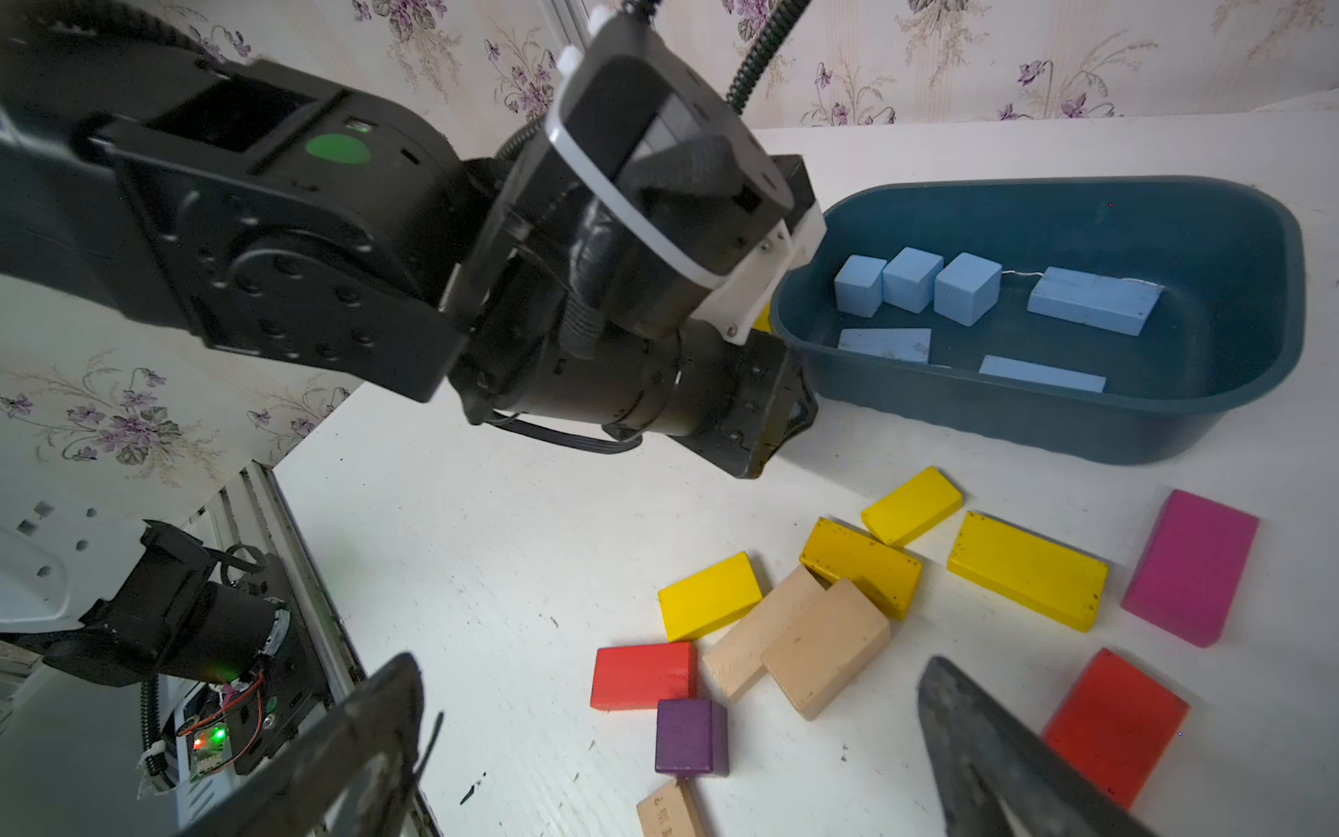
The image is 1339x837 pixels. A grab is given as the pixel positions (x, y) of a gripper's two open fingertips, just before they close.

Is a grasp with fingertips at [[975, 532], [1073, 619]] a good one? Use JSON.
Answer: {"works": false, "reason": "too_narrow"}

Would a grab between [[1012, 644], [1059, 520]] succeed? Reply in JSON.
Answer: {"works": true}

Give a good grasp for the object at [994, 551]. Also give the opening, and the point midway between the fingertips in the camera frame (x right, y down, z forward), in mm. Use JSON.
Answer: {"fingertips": [[1004, 621], [1036, 527]], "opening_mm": 53, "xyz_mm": [178, 76, 242]}

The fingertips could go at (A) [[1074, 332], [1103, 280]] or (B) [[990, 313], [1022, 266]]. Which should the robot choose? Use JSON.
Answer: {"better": "A", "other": "misses"}

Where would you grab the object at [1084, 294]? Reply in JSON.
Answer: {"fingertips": [[1022, 288], [1172, 315]]}

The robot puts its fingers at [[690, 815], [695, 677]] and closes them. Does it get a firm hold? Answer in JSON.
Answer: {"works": true}

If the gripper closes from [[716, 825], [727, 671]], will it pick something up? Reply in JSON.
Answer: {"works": true}

